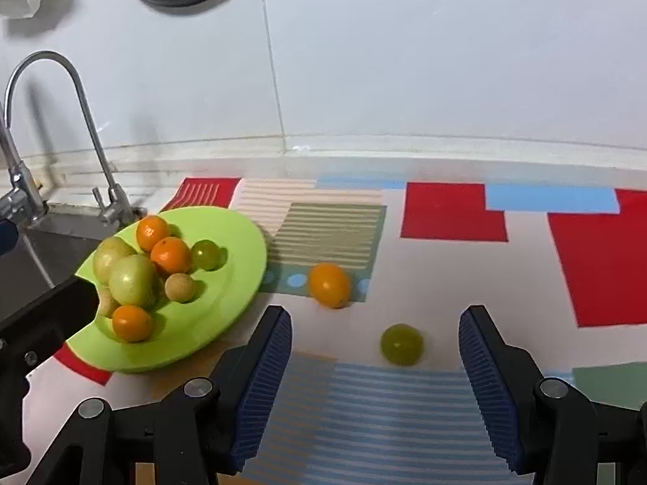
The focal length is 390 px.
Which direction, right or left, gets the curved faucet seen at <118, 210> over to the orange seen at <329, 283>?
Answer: Right.
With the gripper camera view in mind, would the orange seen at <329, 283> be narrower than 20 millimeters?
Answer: Nope.
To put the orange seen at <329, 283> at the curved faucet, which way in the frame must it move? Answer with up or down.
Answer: Up.
